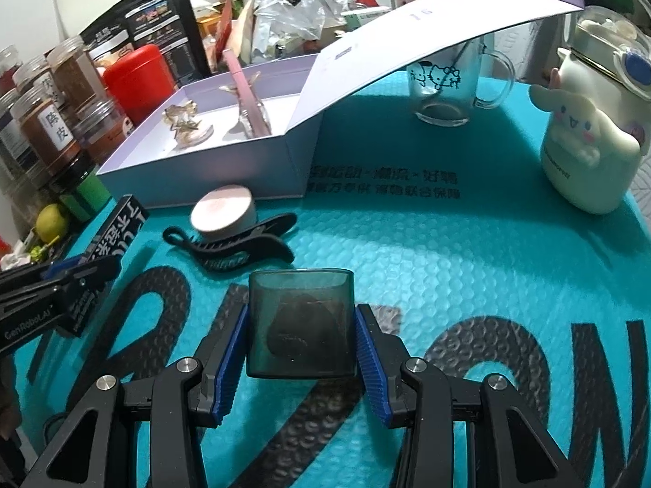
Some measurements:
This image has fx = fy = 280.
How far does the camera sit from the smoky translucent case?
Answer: 10.0 centimeters
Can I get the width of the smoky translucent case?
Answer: 4.0 centimeters
